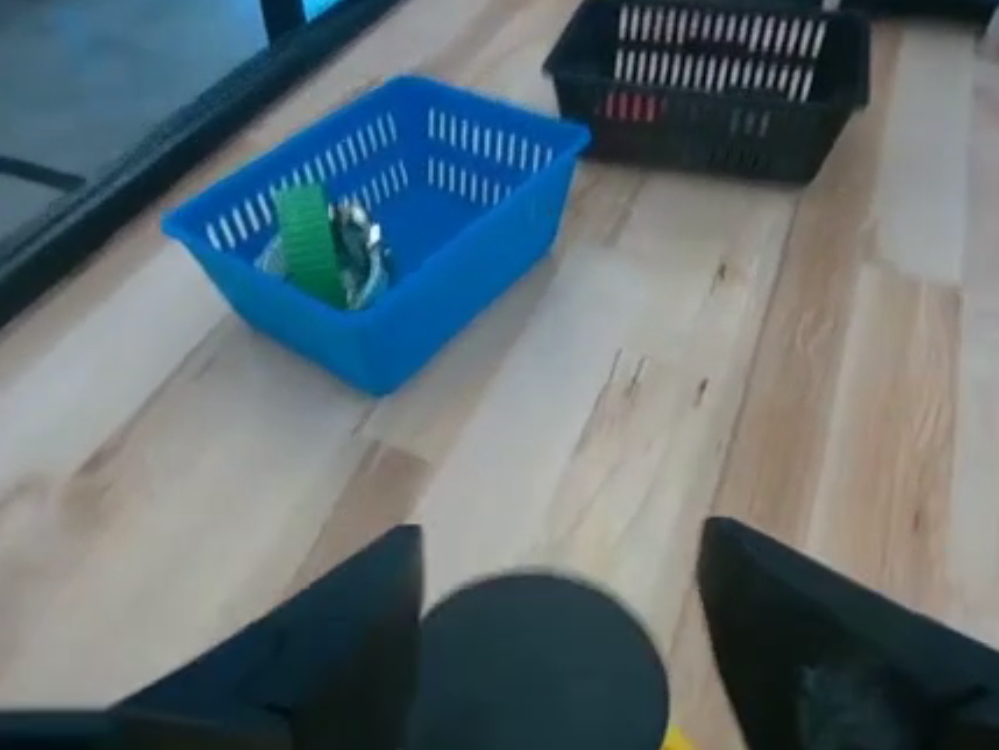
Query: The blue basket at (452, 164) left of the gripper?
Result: yes
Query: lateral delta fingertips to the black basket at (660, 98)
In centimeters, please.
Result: Looks like 6.6 cm to the right.
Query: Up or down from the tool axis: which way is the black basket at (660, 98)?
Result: It's up.
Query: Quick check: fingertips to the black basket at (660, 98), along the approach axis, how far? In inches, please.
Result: Looks like 11.9 in.
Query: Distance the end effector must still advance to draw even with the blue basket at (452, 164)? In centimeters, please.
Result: Around 30.4 cm to go.
